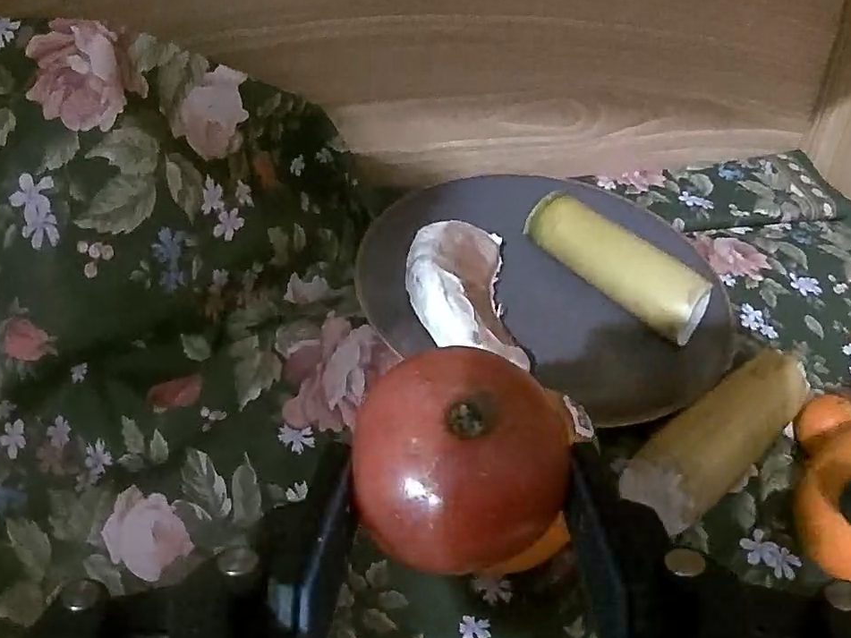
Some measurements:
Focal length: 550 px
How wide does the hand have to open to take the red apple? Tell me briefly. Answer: 0.042 m
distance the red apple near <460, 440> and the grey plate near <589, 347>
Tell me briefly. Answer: approx 0.170 m
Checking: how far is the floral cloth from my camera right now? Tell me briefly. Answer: The floral cloth sits about 0.170 m away.
